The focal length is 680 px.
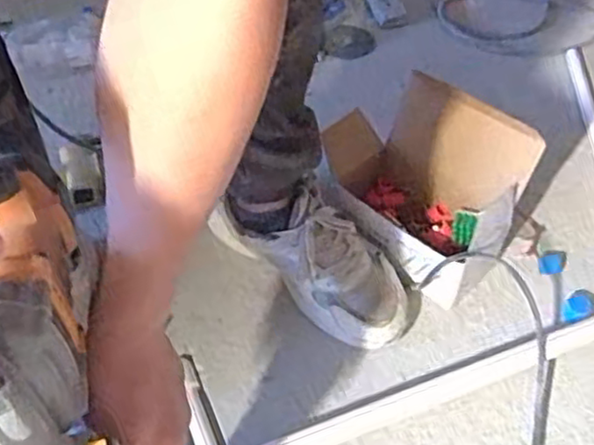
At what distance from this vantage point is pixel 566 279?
0.819m

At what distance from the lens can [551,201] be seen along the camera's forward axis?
36.13 inches

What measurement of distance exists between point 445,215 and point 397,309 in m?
0.152

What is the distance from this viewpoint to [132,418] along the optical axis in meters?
0.424

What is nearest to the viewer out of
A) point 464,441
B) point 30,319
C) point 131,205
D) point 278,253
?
point 30,319

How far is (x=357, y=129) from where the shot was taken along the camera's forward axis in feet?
2.876

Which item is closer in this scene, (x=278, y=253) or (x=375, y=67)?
(x=278, y=253)

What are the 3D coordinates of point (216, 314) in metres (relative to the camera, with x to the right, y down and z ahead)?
(-0.092, 0.105, 0.769)

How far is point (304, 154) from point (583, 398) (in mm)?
398

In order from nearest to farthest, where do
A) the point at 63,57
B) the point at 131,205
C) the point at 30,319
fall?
the point at 30,319 → the point at 131,205 → the point at 63,57

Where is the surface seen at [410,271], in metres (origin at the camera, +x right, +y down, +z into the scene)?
(0.133, 0.058, 0.798)

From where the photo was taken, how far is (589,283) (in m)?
0.819

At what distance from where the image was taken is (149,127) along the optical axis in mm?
351

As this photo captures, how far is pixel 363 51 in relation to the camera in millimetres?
1169

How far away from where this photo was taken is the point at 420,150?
838 mm

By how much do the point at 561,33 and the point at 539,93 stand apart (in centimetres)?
18.5

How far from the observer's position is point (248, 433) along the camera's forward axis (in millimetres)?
697

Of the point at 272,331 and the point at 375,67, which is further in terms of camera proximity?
the point at 375,67

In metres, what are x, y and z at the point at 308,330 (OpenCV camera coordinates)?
(0.013, 0.123, 0.772)

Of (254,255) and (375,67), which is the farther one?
(375,67)

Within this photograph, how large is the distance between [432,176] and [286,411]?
332 millimetres

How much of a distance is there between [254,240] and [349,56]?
537 mm

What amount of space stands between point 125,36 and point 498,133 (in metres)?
0.527
